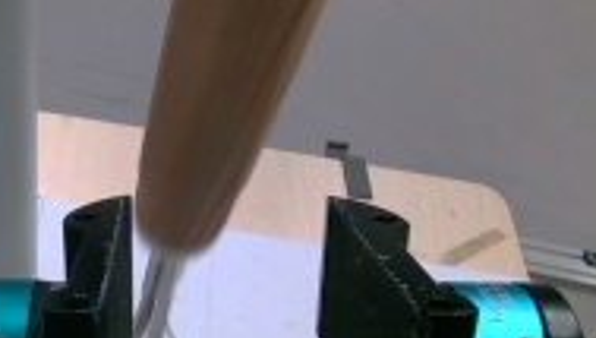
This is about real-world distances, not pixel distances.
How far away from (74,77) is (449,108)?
2.625 ft

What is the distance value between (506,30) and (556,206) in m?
0.55

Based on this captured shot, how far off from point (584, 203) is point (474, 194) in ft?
3.22

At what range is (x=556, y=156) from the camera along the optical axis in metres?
1.57

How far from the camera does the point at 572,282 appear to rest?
1.30m

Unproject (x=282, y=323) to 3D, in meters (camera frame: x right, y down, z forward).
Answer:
(-0.011, 0.102, 0.453)

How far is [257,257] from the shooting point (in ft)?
1.58

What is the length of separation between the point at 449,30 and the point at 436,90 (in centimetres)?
23.5

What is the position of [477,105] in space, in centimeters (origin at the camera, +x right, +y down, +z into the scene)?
(37.8, -13.3, 160.8)

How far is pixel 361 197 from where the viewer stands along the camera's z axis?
57.0cm

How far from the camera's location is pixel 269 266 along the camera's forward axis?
47.9 cm

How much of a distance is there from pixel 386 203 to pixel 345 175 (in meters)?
0.04

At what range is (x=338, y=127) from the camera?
1434mm

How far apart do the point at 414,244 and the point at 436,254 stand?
1.8 cm

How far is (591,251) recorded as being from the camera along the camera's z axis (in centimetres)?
135.2

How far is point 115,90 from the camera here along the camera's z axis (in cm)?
133.3

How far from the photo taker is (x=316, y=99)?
4.826ft

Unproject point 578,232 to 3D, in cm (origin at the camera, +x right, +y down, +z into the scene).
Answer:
(52.9, 12.6, 143.9)
